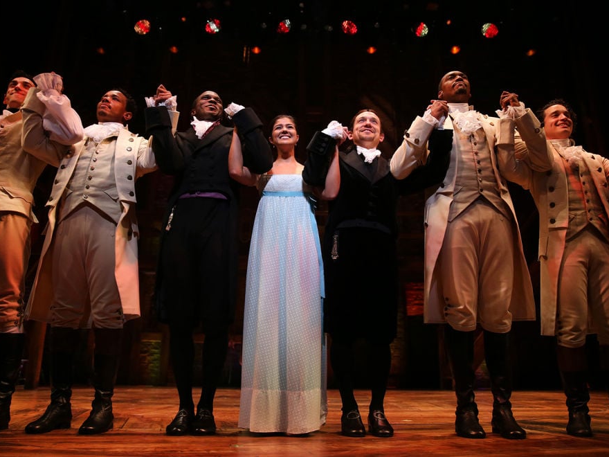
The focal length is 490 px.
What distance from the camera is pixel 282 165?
2.95 metres

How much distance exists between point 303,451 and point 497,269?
1362 millimetres

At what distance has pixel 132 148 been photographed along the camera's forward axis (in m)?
2.83

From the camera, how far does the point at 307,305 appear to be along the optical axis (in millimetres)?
2629

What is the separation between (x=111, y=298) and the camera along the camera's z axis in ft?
8.39

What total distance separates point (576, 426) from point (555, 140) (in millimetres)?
1708

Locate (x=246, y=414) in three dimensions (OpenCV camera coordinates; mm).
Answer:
(-299, 947, 2505)

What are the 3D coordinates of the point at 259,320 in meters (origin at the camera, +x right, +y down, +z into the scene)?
(-0.24, 0.49, 2.61)

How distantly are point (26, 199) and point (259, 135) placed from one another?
1361 mm

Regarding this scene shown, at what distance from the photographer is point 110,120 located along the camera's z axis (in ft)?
10.0

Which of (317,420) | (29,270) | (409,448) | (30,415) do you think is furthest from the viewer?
(29,270)

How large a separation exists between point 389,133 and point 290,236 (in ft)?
15.1

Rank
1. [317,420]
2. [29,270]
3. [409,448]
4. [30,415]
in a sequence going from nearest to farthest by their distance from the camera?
[409,448] < [317,420] < [30,415] < [29,270]

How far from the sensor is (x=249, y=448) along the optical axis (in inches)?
82.0

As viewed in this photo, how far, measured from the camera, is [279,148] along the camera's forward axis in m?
2.99

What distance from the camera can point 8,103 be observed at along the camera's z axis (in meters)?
3.03

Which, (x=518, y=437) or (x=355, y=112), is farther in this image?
(x=355, y=112)

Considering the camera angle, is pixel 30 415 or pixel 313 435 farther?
pixel 30 415

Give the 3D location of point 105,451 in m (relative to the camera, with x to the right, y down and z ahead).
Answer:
(-0.81, 0.91, 2.00)

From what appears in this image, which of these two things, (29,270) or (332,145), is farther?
(29,270)

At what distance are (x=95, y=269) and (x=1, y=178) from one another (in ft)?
2.55

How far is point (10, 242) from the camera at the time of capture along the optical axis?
260cm

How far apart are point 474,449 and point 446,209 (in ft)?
3.86
